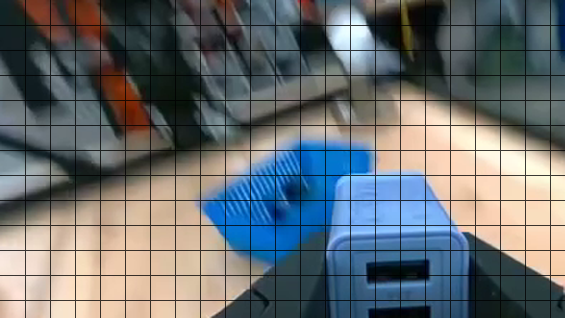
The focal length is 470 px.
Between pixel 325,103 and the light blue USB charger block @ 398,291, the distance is 0.694m.
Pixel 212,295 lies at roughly 0.418m from the camera.
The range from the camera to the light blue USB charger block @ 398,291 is 0.082m.
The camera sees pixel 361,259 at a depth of 0.083m.
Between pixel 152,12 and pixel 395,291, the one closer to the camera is pixel 395,291.
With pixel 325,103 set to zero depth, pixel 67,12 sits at 1.481m.
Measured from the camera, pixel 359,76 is 0.652m away.
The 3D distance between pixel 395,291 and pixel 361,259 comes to 0.009m.
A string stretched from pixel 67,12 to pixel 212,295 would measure 2.178m.
